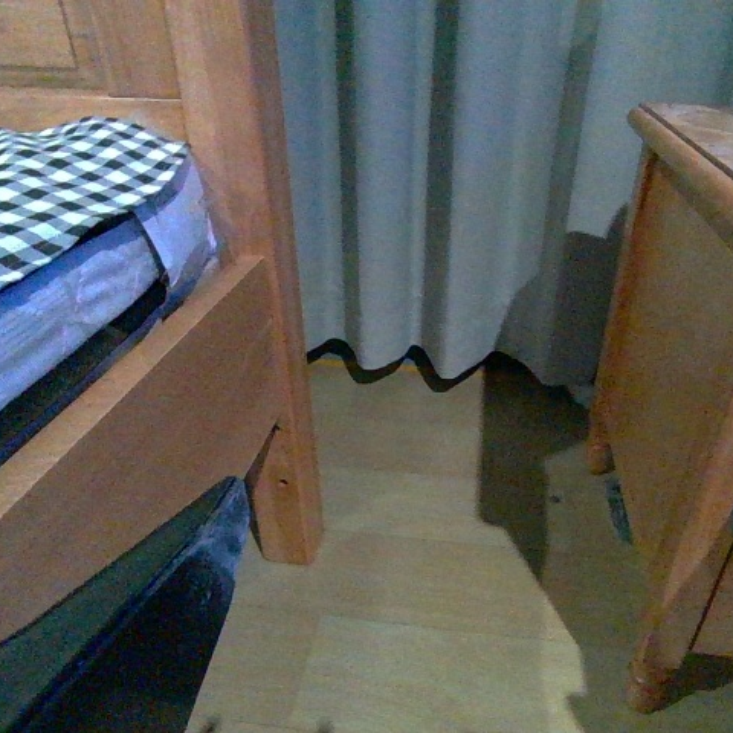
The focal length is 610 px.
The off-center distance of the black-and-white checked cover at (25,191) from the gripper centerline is 23.9 cm to the left.
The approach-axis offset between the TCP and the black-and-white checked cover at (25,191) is 27.0 cm.
